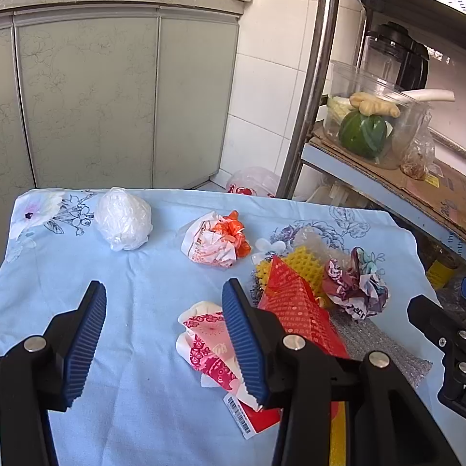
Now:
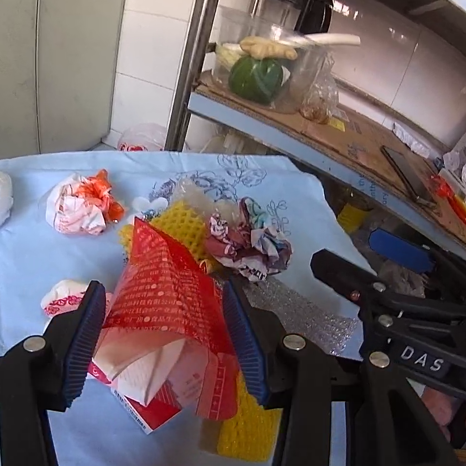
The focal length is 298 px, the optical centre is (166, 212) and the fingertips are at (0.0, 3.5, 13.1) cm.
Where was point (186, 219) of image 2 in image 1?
[307, 262]
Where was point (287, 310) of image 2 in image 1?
[378, 346]
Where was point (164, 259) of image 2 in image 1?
[300, 290]
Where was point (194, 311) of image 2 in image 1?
[318, 336]
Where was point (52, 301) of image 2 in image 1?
[191, 317]
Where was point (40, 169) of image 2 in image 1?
[175, 203]
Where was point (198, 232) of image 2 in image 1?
[316, 273]
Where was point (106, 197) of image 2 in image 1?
[239, 236]
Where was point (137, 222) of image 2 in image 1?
[275, 259]
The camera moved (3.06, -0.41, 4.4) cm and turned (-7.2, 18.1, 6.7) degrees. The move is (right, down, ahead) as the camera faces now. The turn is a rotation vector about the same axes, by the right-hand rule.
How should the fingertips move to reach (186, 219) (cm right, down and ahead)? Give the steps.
Same point in image 1: (307, 262)
Lens distortion: too large to triangulate
Estimated depth ≈ 21.8 cm
Right of the camera = (x − centre x) × depth / focal length = (186 − 166) × 21.8 / 298 = 1.5 cm
Down from the camera = (y − centre y) × depth / focal length = (219 − 212) × 21.8 / 298 = 0.5 cm
From the fingertips = (right, down, depth) − fingertips = (1.5, 0.5, 21.8) − (0.0, 3.5, 13.1) = (1.5, -3.0, 8.7) cm
Is that point where the fingertips would close? no
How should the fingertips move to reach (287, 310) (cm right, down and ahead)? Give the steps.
Same point in image 1: (378, 346)
Lens distortion: too large to triangulate
Estimated depth ≈ 20.4 cm
Right of the camera ≈ 9.2 cm
Down from the camera ≈ 7.4 cm
From the fingertips = (right, down, depth) − fingertips = (9.2, 7.4, 20.4) − (0.0, 3.5, 13.1) = (9.2, 3.9, 7.3) cm
Is that point where the fingertips would close? no
